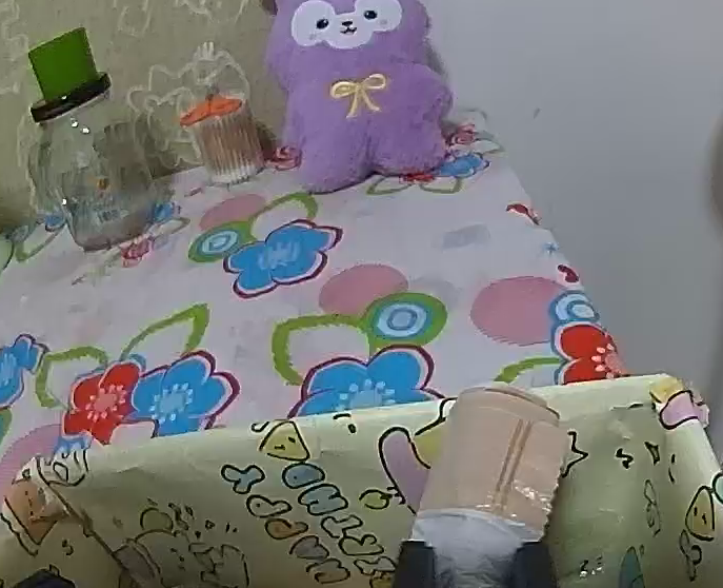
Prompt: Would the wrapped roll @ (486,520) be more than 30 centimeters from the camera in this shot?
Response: no

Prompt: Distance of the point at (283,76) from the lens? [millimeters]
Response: The depth is 526 millimeters.

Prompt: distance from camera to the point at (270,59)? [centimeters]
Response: Maybe 53.5 centimeters.

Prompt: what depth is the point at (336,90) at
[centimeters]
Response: Maybe 49.2 centimeters.

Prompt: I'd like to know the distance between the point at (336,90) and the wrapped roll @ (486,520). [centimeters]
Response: roughly 42.8 centimeters

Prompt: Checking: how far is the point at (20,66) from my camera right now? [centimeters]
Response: That's 57.7 centimeters.

